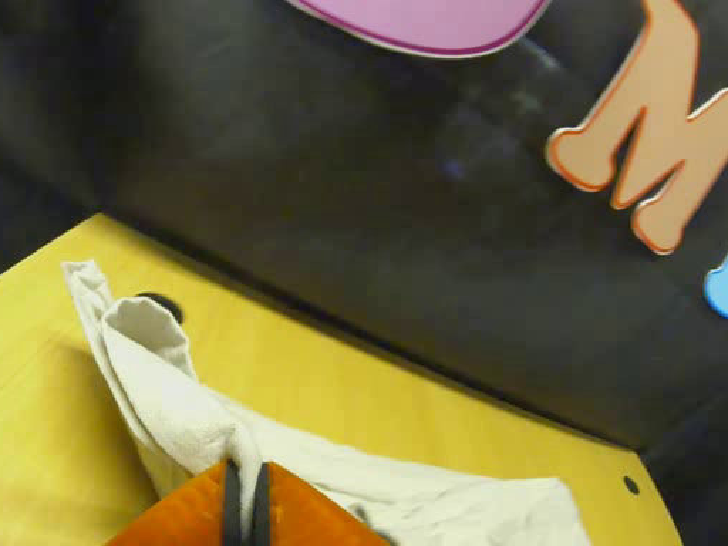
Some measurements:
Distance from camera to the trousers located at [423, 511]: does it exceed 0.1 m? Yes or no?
Yes.
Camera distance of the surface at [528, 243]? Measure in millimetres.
I'd say 468 mm.
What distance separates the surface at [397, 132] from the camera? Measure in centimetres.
40.9 cm from the camera.
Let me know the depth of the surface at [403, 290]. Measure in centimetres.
About 50.2 cm from the camera.
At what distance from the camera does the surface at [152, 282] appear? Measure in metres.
It's roughly 0.435 m from the lens.
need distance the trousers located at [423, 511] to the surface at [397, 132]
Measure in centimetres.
36.8 cm or so.
